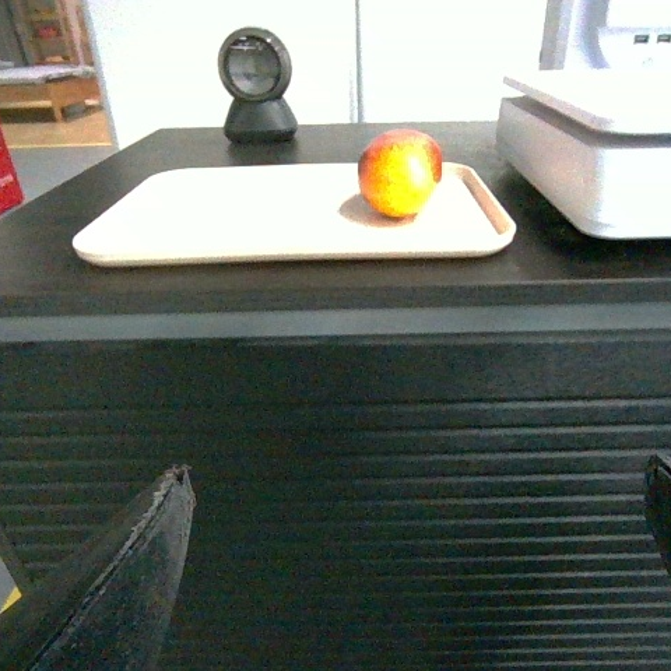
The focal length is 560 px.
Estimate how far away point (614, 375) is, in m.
0.361
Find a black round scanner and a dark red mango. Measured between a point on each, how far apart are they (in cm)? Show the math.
Black round scanner: at (256, 84), depth: about 71.5 cm
Dark red mango: at (399, 172), depth: about 40.2 cm
Gap across the image: about 26.6 cm
Depth gap = 71.5 - 40.2 = 31.3 cm
Total distance = sqrt(gap across the image^2 + depth gap^2) = sqrt(26.6^2 + 31.3^2) = 41.1 cm
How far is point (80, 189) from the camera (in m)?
0.565
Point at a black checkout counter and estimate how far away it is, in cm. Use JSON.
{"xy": [325, 421], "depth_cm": 37.7}
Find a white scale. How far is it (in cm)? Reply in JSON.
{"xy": [661, 155], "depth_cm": 32.2}
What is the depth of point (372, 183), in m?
0.410
